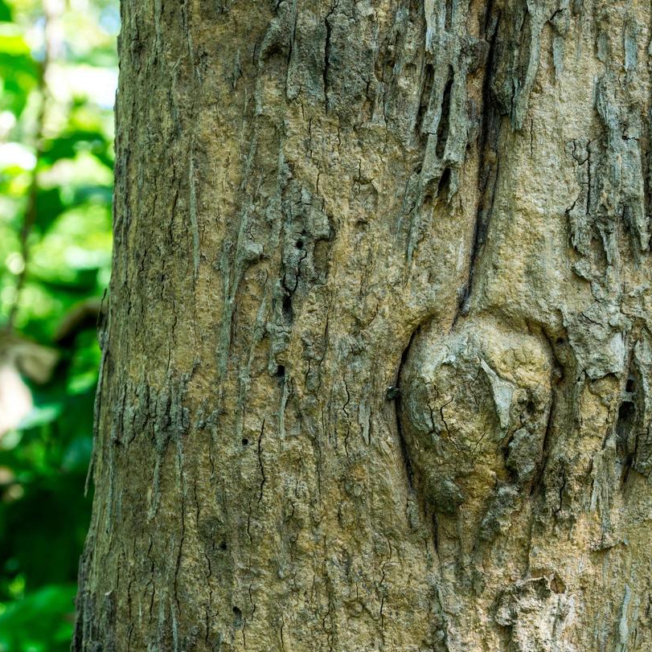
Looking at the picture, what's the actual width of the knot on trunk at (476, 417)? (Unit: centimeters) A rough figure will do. 6 centimeters
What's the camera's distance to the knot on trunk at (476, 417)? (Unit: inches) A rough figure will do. 23 inches
